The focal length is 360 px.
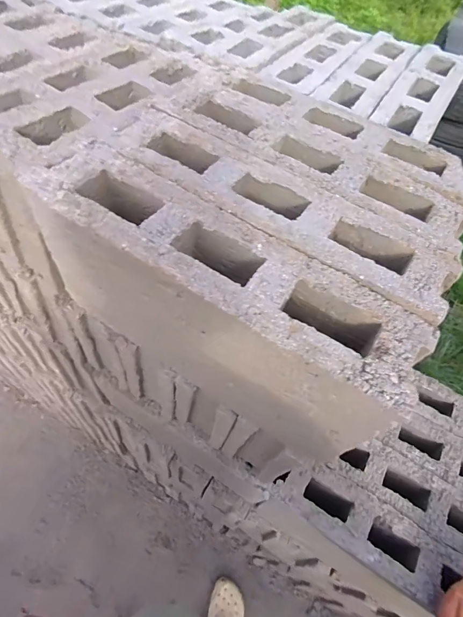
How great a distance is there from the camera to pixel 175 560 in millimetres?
1192

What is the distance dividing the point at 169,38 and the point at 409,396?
2.250ft

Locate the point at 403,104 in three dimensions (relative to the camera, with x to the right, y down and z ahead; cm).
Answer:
(28.0, -33.1, 57.8)

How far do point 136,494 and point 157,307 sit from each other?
118.0 cm

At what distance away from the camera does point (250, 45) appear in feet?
2.045

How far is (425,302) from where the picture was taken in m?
0.317

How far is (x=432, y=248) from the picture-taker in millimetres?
364

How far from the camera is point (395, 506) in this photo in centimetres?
60.1

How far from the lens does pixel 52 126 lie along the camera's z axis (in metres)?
0.427

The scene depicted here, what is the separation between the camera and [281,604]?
3.711 feet

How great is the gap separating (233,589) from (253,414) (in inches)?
40.48

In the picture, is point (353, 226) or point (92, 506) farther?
point (92, 506)

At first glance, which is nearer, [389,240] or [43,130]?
[389,240]

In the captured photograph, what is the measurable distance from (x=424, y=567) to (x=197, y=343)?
0.523m

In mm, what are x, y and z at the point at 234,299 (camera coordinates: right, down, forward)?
(2, -7, 298)

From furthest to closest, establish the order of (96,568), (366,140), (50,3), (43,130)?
(96,568)
(50,3)
(366,140)
(43,130)

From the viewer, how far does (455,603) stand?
0.492 metres

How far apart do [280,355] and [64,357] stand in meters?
0.579

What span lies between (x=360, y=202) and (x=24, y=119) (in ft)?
1.250

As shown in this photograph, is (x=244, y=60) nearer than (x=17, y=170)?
No

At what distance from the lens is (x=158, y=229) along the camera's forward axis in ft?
1.079

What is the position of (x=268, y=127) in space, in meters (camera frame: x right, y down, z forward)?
(0.047, -0.228, 0.450)

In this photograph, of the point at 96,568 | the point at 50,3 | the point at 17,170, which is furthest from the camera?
the point at 96,568
